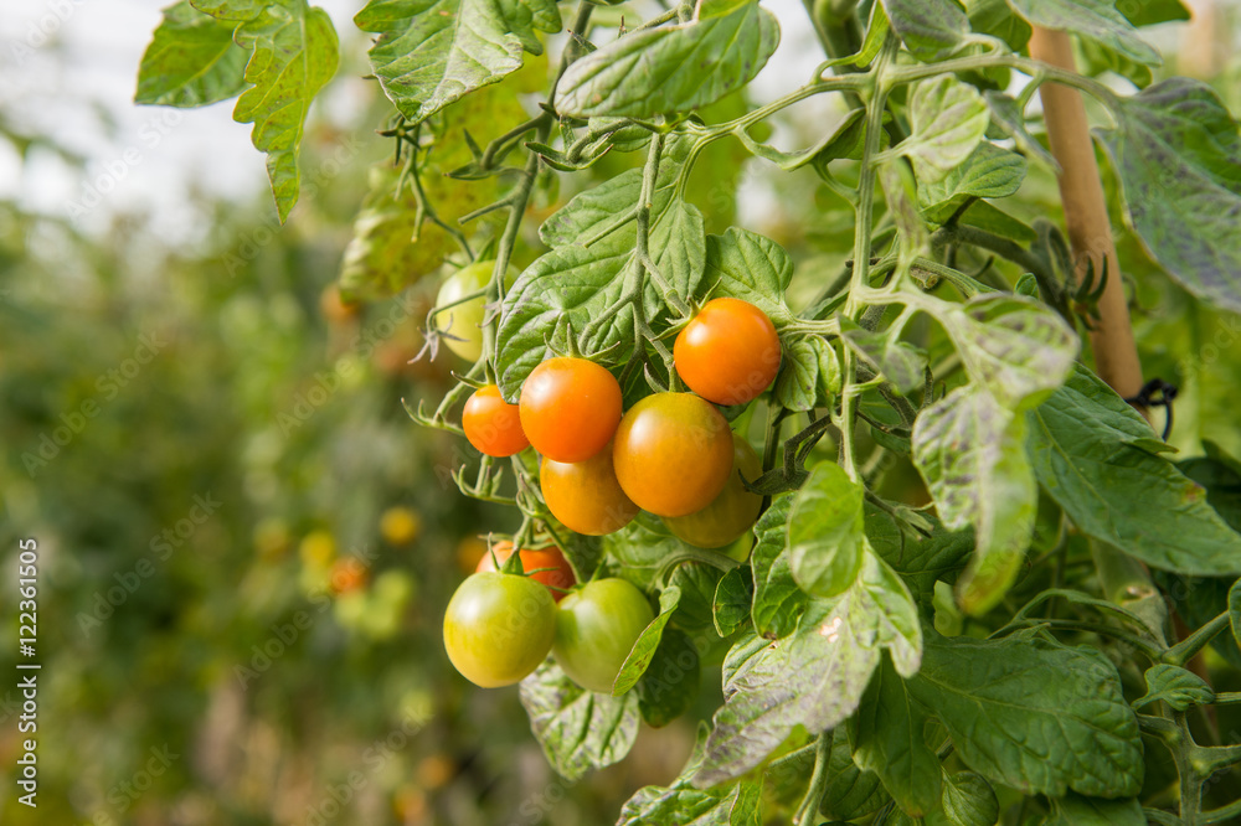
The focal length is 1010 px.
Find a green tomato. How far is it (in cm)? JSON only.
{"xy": [600, 631], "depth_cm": 28.1}
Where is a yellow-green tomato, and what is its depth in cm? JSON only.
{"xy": [499, 628], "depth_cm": 27.5}
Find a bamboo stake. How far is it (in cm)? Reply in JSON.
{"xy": [1086, 216], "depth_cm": 32.9}
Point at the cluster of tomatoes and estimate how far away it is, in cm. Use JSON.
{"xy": [612, 491], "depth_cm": 25.8}
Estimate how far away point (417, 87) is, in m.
0.248
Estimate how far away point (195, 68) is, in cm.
33.0
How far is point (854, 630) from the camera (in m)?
0.204
